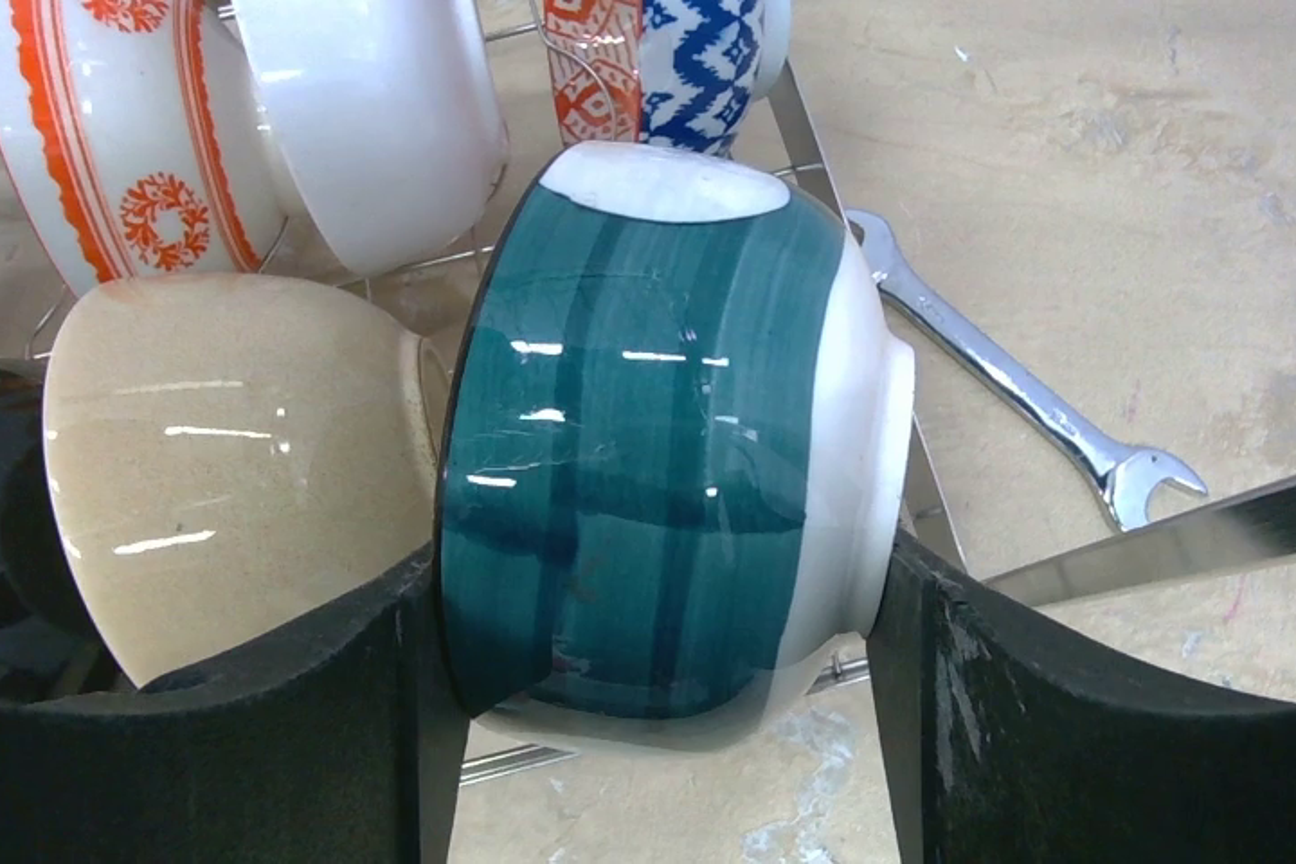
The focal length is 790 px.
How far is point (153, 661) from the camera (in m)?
0.146
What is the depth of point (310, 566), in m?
0.154
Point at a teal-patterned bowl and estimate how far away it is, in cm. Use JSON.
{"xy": [675, 450], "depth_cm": 9.8}
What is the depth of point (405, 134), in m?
0.205
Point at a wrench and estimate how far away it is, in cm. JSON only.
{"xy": [1125, 468], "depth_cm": 27.6}
